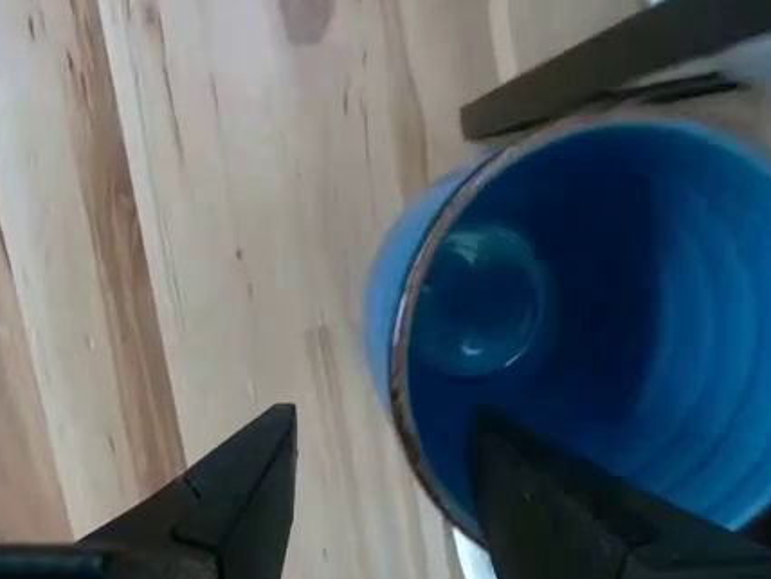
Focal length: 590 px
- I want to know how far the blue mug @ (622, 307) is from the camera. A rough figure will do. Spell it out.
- sixteen centimetres
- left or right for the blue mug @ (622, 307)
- right
